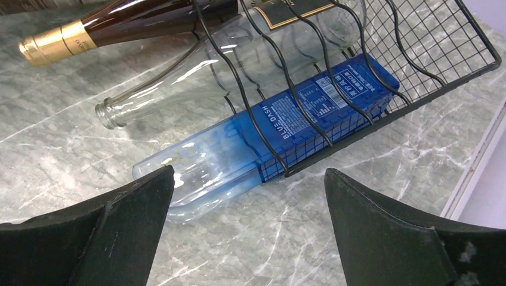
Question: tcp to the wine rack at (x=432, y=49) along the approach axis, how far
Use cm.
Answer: 26.4

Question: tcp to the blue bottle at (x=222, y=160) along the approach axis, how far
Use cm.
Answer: 6.0

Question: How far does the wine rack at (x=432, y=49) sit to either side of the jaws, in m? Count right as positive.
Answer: +0.261

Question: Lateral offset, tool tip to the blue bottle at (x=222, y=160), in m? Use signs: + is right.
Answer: -0.027

